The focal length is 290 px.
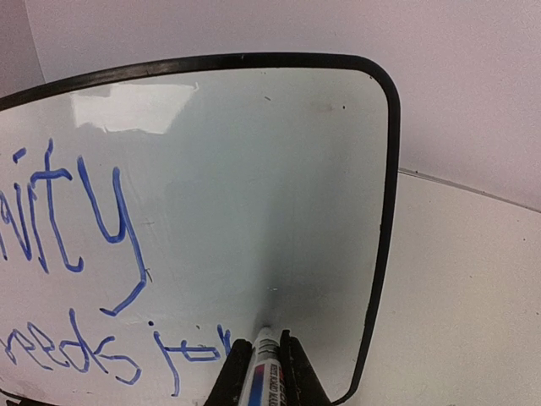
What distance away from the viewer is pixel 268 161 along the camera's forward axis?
10.7 cm

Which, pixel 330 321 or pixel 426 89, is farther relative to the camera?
pixel 426 89

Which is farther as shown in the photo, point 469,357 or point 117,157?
point 469,357

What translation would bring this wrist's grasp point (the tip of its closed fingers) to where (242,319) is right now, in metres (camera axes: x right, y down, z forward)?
(-0.013, 0.003, 0.037)

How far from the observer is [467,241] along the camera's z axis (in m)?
0.303

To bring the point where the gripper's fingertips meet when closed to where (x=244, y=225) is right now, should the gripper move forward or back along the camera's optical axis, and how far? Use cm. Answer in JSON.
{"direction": "forward", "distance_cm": 2.1}

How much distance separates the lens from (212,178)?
108 mm

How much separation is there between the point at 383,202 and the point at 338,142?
0.033 metres

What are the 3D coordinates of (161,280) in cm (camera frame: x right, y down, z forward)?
(-4.6, 3.3, 12.2)

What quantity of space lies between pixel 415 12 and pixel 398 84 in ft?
0.346

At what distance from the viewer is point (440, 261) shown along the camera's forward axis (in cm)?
28.2

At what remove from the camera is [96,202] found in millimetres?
108

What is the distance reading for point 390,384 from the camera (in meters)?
0.196

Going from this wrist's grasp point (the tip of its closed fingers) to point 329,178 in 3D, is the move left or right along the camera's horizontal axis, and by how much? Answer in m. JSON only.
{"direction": "right", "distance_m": 0.023}

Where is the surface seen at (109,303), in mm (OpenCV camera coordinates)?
(-77, 48, 126)

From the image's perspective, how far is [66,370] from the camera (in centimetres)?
14.4

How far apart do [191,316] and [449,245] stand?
0.306 meters

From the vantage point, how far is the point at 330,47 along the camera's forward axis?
35.1cm

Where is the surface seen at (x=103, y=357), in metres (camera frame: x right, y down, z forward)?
(-0.096, 0.090, 0.139)

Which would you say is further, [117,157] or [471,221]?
[471,221]

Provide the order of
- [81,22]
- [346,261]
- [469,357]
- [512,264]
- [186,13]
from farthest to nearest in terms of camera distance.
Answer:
[81,22]
[186,13]
[512,264]
[469,357]
[346,261]

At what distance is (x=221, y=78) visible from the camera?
0.314 feet

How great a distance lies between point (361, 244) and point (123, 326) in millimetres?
125

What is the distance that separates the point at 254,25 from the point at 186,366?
40.9 centimetres

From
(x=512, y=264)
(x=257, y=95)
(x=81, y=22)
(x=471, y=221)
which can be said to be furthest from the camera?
(x=81, y=22)

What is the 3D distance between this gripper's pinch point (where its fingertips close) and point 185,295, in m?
0.051

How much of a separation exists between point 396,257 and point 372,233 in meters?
0.198
